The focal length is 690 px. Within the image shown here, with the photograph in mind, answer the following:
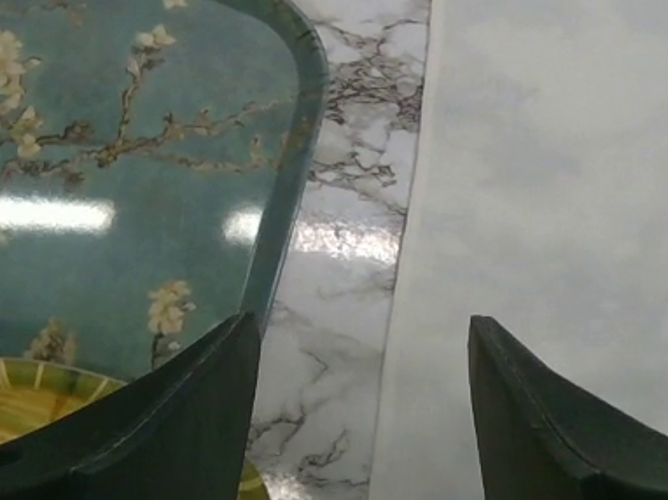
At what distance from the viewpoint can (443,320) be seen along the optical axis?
373 millimetres

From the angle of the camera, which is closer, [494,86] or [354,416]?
[354,416]

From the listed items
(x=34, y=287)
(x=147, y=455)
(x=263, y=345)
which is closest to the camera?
(x=147, y=455)

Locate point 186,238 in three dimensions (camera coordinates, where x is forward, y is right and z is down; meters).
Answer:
(0.328, -0.069, -0.005)

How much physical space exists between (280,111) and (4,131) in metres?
0.123

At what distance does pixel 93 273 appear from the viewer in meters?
0.315

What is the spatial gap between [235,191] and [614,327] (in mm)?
243

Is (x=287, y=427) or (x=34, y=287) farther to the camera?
(x=287, y=427)

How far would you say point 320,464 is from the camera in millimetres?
351

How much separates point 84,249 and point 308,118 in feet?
0.392

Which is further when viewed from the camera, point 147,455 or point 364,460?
point 364,460

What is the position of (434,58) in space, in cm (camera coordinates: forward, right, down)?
(37.5, 5.6, -10.6)

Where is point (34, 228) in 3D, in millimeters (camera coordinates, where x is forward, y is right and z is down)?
(307, -129, -10)

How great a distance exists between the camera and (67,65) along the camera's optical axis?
1.028ft

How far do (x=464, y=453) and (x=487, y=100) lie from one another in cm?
19.9

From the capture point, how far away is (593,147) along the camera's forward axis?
40.6 centimetres

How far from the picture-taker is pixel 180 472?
0.097 metres

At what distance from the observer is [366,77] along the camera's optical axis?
1.189ft

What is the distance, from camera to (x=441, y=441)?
0.371 m

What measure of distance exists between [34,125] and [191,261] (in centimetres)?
9.0

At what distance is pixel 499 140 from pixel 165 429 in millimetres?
329

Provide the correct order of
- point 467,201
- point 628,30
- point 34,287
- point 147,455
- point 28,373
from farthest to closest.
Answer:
point 628,30, point 467,201, point 34,287, point 28,373, point 147,455

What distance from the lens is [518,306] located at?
0.388 meters
